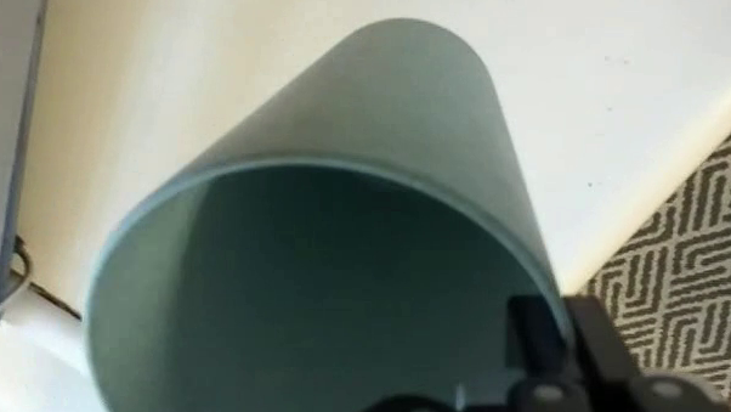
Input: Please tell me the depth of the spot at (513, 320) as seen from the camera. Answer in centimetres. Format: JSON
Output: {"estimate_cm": 15.8}
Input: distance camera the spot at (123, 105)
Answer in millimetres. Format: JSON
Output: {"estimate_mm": 469}
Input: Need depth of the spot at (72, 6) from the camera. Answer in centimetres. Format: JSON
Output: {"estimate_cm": 44.5}
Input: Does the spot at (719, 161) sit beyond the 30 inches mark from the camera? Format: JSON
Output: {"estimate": true}
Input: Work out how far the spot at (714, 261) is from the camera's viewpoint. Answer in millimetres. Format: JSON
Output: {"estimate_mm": 1433}
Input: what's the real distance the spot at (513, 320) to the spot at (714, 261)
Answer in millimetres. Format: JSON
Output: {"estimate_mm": 1388}
